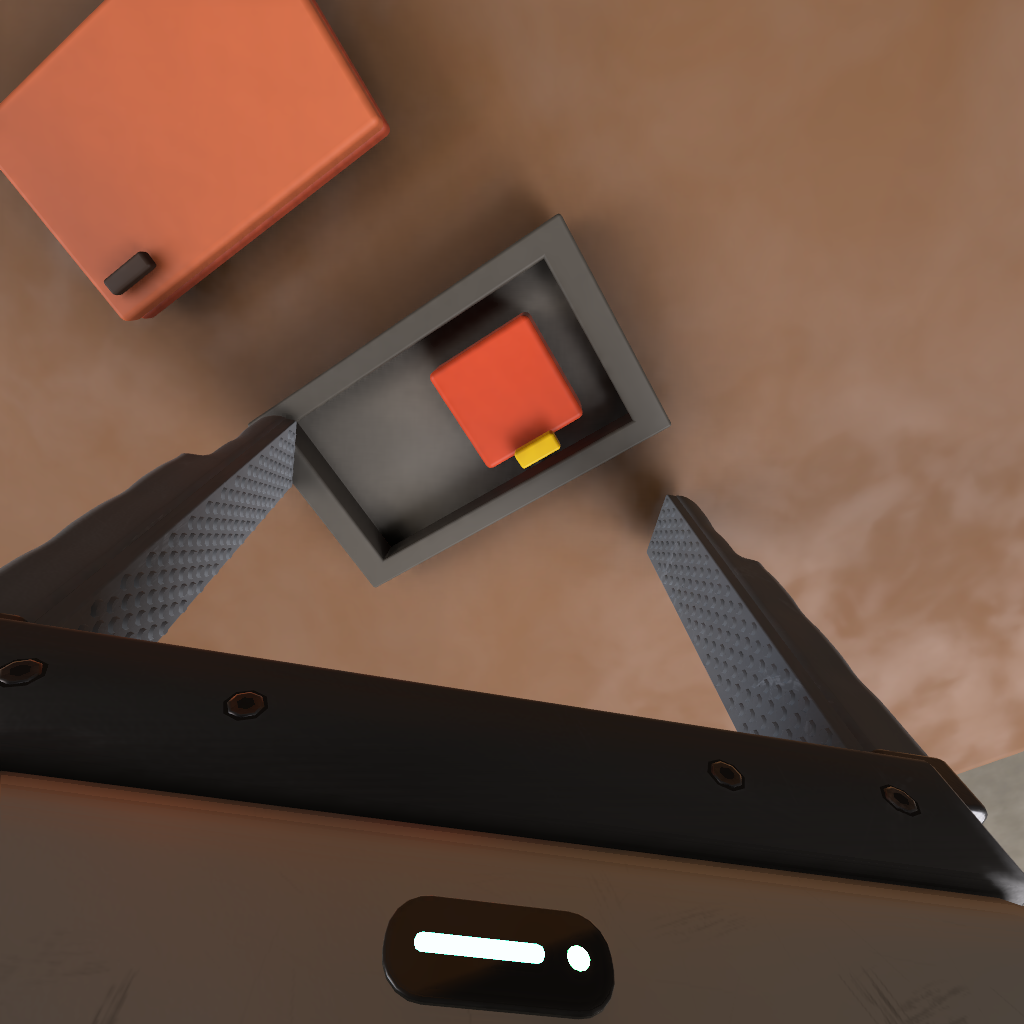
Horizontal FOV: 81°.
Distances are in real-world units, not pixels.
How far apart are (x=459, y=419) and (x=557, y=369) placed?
3.4 centimetres

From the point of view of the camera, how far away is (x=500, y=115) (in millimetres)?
176

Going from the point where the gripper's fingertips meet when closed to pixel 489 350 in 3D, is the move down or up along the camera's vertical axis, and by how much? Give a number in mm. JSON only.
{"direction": "up", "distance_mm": 41}

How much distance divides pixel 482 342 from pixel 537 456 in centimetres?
3.8

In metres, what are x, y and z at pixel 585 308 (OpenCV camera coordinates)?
(0.022, -0.061, 0.178)

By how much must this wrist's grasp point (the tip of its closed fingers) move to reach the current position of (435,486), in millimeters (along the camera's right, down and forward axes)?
(-17, -1, 7)

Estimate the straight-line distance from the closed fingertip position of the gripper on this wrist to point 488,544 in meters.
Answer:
0.030

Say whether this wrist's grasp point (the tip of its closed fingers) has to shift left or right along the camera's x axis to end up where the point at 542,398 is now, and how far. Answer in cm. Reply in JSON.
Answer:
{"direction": "right", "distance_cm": 2.0}

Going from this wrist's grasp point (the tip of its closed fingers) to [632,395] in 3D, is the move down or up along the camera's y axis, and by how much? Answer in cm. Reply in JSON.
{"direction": "up", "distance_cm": 2.9}

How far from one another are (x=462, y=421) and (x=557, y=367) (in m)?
0.034

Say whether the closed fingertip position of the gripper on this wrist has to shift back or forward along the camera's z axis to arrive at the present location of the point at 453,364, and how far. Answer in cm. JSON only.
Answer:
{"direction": "back", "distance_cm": 2.5}

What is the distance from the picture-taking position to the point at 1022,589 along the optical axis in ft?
0.736

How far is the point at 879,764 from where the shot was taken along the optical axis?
8.3 cm

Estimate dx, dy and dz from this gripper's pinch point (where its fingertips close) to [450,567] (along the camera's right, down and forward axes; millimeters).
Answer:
(-14, 30, 27)

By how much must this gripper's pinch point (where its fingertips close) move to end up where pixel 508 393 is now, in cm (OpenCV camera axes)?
(1.0, -2.9, -2.3)

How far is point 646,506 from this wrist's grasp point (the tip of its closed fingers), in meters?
0.062

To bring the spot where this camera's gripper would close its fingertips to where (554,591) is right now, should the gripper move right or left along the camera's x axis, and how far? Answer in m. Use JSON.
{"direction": "right", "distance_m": 0.028}

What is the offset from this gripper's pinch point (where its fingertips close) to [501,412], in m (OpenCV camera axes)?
(0.007, -0.024, -0.021)

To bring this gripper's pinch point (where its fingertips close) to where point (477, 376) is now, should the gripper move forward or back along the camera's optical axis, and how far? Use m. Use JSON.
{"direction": "back", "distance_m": 0.025}

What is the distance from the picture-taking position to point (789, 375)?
0.199 meters
